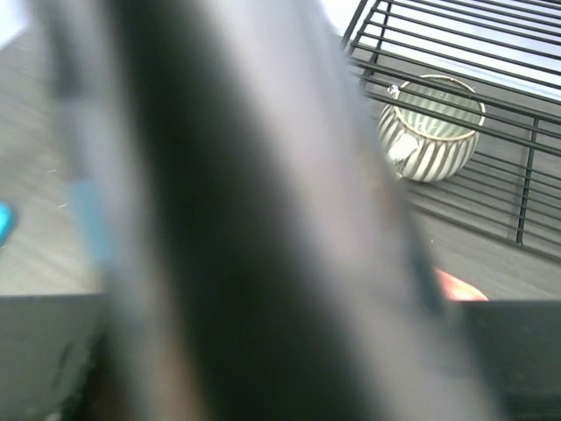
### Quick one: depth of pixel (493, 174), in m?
Maybe 0.389m.

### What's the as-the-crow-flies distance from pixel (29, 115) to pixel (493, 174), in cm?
Estimated: 58.8cm.

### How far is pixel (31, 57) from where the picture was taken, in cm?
It's 50.7cm away.

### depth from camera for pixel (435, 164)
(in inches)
I'd say 12.7in.

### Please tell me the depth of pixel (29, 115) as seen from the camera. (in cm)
I'd say 45.2cm.

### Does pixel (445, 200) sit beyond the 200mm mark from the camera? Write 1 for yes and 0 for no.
1

